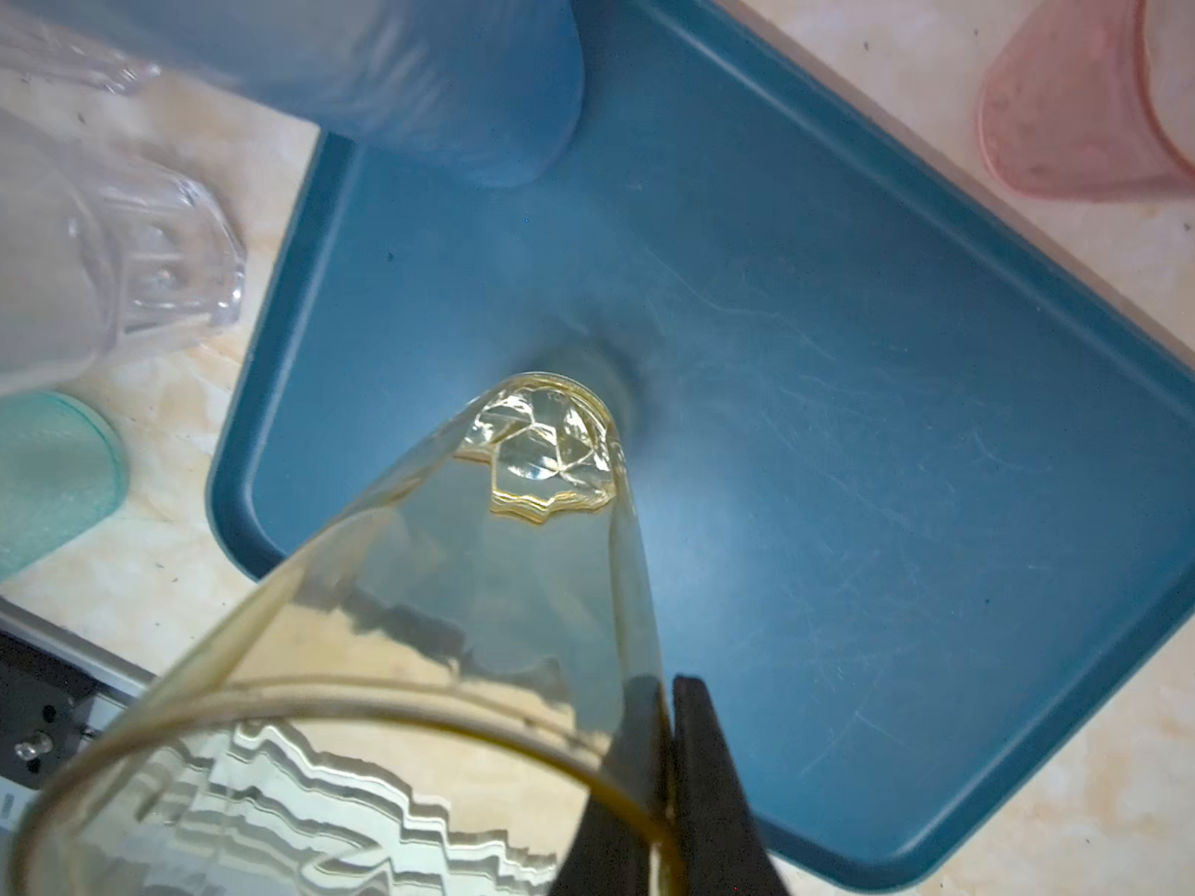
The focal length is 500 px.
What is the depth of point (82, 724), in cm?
25.5
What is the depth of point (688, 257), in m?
0.192
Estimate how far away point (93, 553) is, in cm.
23.3
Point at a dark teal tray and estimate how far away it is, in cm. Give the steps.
Location: (949, 493)
Opposite edges: (314, 165), (1074, 729)
Span in pixels = sqrt((1074 - 314)^2 + (729 - 165)^2) = 946 px
Actual span ≈ 39.3 cm
Distance from the camera = focal length * actual span / span in pixels = 500 * 39.3 / 946 = 20.8 cm
